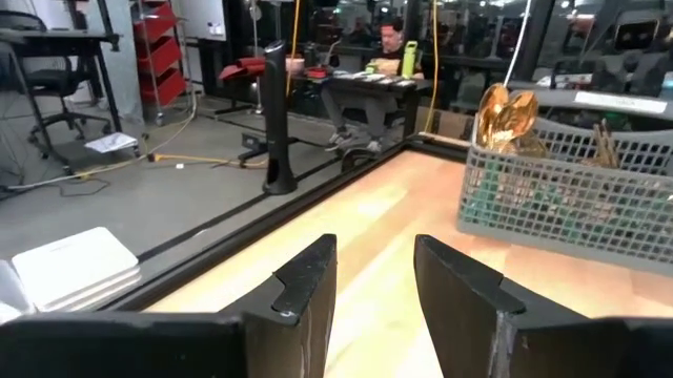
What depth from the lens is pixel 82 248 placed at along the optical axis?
4.564 feet

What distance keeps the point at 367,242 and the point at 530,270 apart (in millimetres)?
204

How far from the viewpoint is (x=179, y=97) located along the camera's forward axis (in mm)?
4696

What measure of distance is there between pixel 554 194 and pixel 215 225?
2037 millimetres

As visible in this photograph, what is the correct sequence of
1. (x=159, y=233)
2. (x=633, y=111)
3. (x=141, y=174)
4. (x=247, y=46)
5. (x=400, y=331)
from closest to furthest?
(x=400, y=331) → (x=633, y=111) → (x=159, y=233) → (x=141, y=174) → (x=247, y=46)

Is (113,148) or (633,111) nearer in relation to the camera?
(633,111)

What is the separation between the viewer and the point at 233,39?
14.205 feet

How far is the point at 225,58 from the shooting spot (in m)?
4.497

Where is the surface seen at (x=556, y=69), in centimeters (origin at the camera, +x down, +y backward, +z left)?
(-19.1, -52.4, -33.9)

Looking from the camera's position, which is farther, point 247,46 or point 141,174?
point 247,46

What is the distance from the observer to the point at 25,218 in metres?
2.166

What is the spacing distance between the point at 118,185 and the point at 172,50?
2303 mm

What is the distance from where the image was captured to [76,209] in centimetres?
230.5

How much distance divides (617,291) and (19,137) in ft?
14.891

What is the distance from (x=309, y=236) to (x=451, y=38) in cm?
316.7

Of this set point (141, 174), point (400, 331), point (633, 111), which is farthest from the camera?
point (141, 174)

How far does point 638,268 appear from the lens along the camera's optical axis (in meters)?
0.419

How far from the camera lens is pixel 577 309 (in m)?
0.356

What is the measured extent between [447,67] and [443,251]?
3388mm

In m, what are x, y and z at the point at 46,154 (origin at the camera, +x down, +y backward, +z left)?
(-0.341, -3.074, 2.673)

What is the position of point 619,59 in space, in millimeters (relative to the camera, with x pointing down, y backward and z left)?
(-183, -462, -385)

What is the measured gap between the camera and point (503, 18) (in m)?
2.863

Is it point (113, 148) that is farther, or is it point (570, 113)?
point (113, 148)
